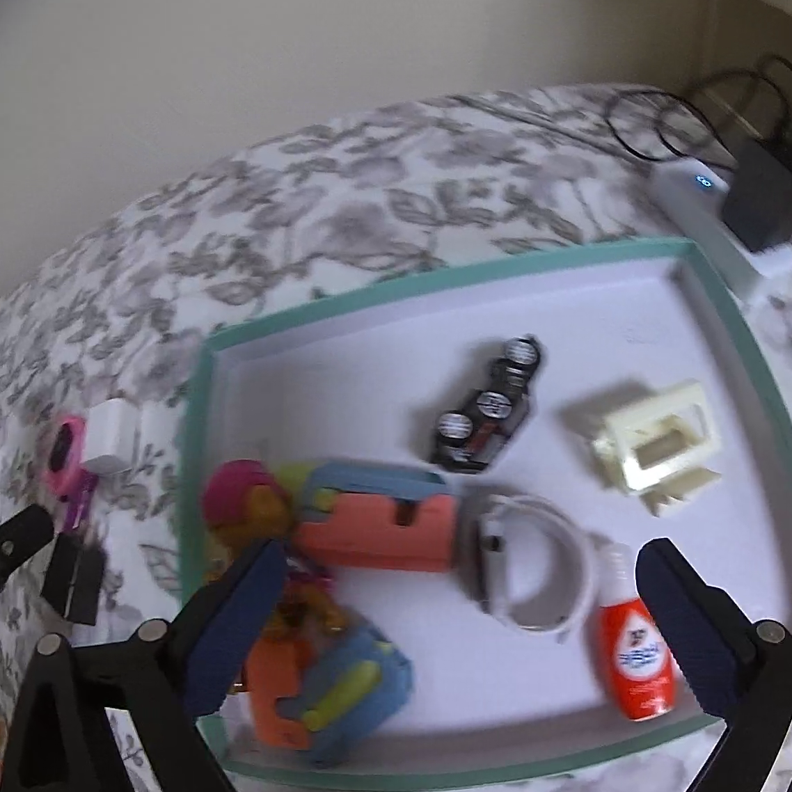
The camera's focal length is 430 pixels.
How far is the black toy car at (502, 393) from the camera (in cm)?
18.5
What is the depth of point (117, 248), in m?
0.343
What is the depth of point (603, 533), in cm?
17.7
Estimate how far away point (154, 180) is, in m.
0.375
